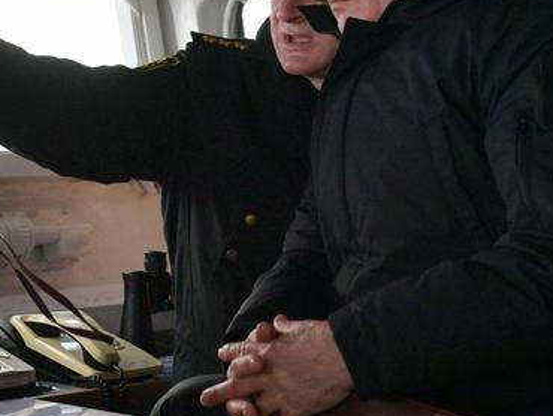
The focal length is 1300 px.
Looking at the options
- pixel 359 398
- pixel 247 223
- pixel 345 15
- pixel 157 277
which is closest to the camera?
pixel 359 398

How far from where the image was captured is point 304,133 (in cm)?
250

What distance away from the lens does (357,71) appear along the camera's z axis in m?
1.67

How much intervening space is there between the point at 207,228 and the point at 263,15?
1770 millimetres

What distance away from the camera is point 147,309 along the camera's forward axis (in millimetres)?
3043

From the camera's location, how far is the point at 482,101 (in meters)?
1.51

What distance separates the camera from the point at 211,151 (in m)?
2.46

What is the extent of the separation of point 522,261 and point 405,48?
346 millimetres

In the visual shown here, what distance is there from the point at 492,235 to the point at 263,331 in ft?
0.98

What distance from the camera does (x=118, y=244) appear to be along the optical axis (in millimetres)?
3543

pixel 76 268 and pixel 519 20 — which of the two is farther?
pixel 76 268

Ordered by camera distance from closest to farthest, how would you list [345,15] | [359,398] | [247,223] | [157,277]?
[359,398] < [345,15] < [247,223] < [157,277]

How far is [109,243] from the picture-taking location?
3525 millimetres

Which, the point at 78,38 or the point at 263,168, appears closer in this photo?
the point at 263,168

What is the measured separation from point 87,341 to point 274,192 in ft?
1.85

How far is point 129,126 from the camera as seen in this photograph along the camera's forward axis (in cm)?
244

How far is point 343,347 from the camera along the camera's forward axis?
1.46m

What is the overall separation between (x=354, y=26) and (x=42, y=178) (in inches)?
74.0

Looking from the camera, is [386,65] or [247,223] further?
[247,223]

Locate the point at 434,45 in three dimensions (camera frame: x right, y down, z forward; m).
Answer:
(0.19, -0.20, 1.57)

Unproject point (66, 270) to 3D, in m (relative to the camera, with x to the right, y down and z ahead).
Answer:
(-0.55, 0.16, 3.41)

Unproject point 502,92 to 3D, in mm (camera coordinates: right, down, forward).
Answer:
(254, -130, 1473)

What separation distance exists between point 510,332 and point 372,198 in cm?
28
